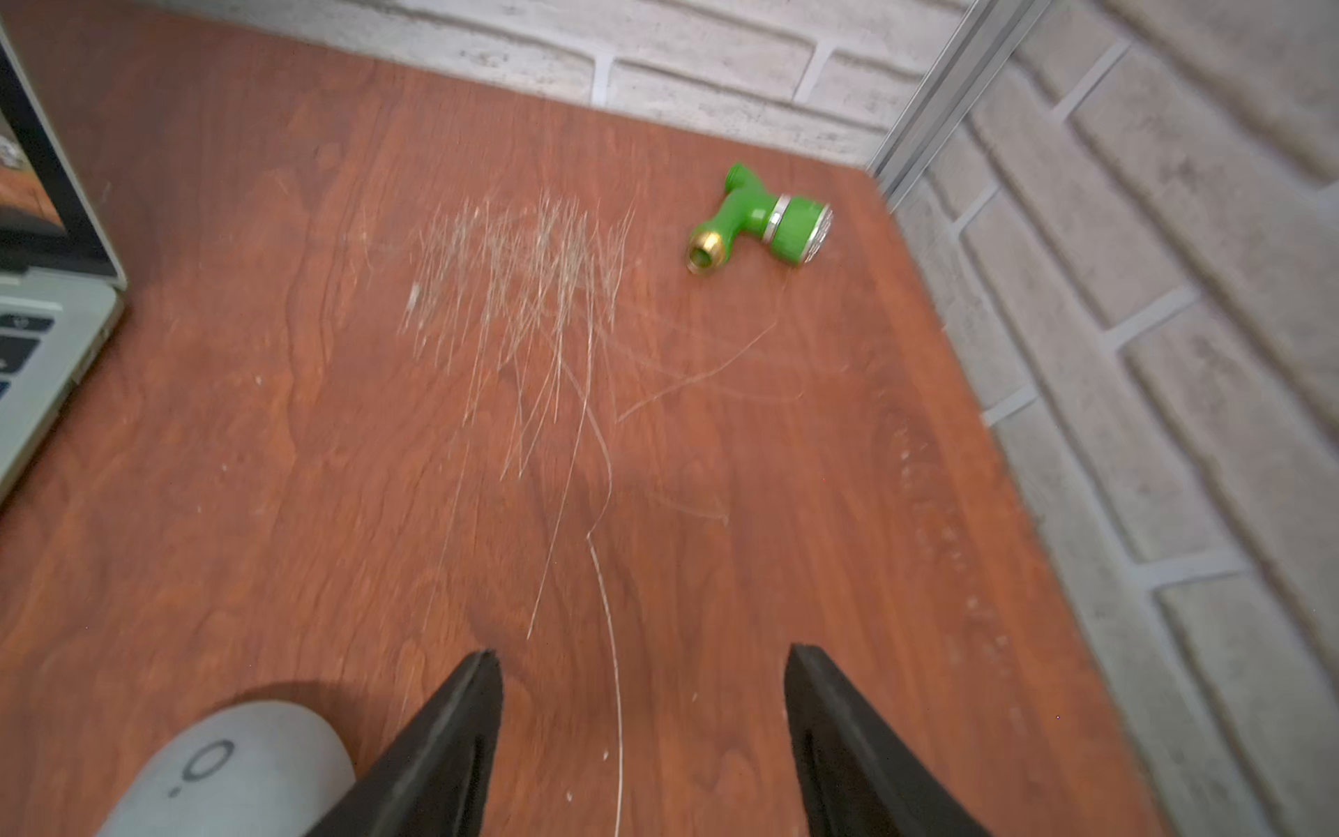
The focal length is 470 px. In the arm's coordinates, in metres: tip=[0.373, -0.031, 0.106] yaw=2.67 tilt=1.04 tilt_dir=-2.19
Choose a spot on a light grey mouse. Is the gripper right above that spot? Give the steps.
Light grey mouse: at (253, 771)
Where the gripper would land: (583, 700)
Offset right in the picture: about -0.091 m
Offset up in the picture: about -0.018 m
Picture right, in the arm's axes = (cos(yaw), sin(yaw)) = (cos(2.67), sin(2.67)) = (-0.891, 0.454)
Picture up, in the arm's axes = (-sin(yaw), cos(yaw)) = (-0.454, -0.891)
Move = offset right * picture right + offset up * picture up = -0.091 * (-0.891, 0.454) + (-0.018) * (-0.454, -0.891) = (0.089, -0.025) m
Target = tip + move = (0.373, -0.031) + (0.089, -0.025) = (0.462, -0.056) m
Distance to move = sqrt(0.089^2 + (-0.025)^2) = 0.092 m
Lined up (within 0.02 m)? 0.092 >= 0.02, so no
